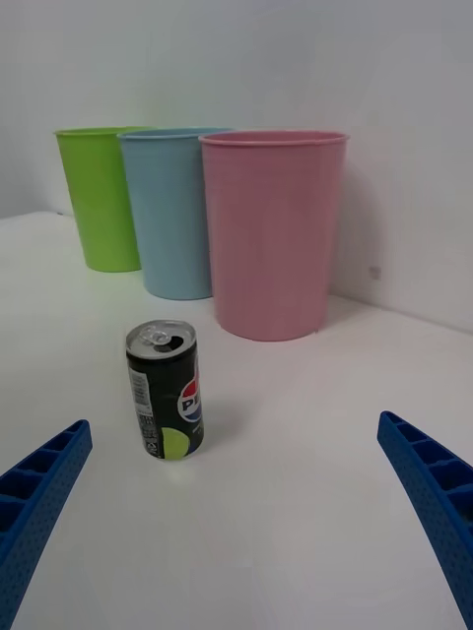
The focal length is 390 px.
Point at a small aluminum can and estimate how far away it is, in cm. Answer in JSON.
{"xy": [167, 391], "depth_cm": 28.1}
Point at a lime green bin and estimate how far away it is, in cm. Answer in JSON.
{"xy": [99, 197], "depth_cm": 61.0}
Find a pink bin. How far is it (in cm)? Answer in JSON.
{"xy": [273, 231], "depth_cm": 40.5}
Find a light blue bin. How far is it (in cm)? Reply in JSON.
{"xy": [171, 211], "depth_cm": 50.7}
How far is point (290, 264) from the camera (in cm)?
42.3
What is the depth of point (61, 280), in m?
0.651
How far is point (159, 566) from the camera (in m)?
0.241
